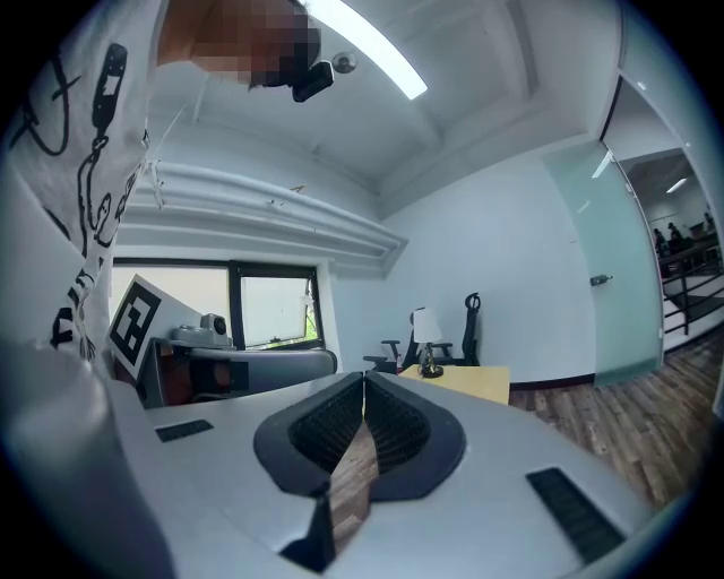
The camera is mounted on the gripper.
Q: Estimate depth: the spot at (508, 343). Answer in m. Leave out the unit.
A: 1.40
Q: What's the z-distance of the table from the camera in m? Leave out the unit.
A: 0.68
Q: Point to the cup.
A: Can't see any cup
